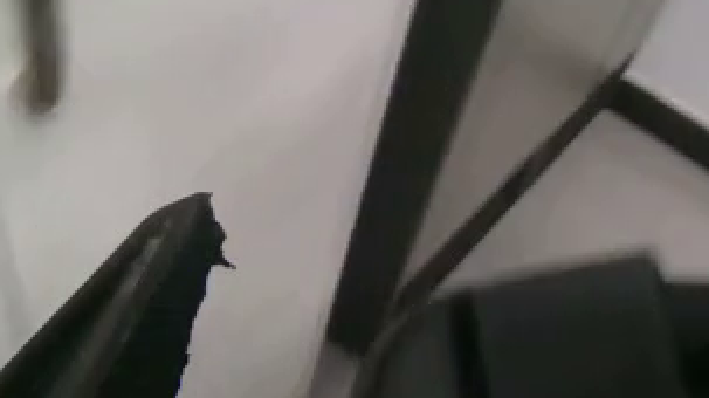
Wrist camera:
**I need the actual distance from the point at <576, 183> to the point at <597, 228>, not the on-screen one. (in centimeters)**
9

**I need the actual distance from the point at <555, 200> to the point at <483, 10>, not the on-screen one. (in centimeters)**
77

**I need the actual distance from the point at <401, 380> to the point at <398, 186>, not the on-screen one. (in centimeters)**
33

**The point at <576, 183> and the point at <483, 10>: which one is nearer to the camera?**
point at <483, 10>

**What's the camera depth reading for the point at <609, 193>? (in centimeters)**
133

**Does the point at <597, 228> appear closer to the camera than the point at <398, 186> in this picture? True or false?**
False

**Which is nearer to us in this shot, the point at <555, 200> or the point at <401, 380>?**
point at <401, 380>

